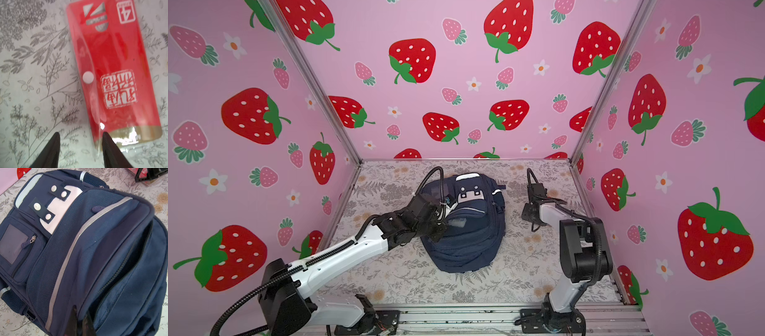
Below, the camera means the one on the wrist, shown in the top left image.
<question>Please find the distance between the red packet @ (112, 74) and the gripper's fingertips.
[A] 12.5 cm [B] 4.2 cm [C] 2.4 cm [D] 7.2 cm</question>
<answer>D</answer>
